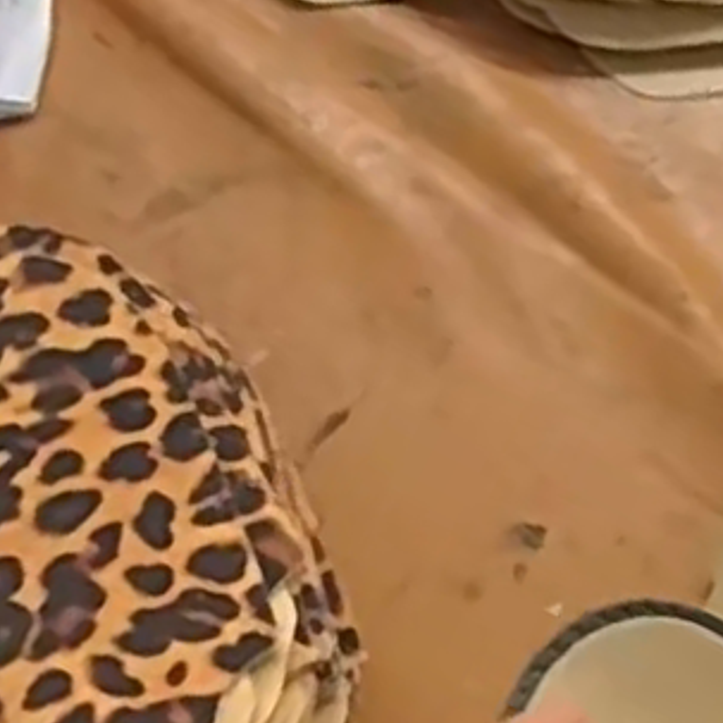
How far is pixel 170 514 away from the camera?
32.9 cm

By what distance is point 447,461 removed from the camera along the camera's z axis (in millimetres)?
399

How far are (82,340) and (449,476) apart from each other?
10.9 cm

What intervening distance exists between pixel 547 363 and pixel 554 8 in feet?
0.363

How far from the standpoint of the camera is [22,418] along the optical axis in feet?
1.111

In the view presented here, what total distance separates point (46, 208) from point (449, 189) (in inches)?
4.83

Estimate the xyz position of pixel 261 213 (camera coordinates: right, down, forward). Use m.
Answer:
(-0.029, -0.044, 0.433)

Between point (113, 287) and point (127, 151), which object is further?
point (127, 151)

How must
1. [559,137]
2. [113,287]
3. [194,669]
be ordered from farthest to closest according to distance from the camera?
[559,137] > [113,287] > [194,669]

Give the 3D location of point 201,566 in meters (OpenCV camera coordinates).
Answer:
(-0.034, 0.044, 0.324)

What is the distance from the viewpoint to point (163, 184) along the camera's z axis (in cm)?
44.5

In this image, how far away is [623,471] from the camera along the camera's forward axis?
391 mm

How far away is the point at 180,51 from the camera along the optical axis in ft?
1.505

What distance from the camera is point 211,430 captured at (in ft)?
1.117

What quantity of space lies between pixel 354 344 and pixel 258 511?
0.299ft

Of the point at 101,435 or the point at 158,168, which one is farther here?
the point at 158,168

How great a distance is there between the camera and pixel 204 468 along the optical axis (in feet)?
1.097

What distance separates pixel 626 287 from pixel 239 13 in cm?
15.4

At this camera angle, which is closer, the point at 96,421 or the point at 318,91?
the point at 96,421

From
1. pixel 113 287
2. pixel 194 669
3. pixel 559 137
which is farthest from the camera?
pixel 559 137

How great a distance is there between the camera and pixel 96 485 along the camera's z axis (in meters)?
0.332

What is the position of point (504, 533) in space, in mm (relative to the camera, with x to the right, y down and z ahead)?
(38, 45, 390)
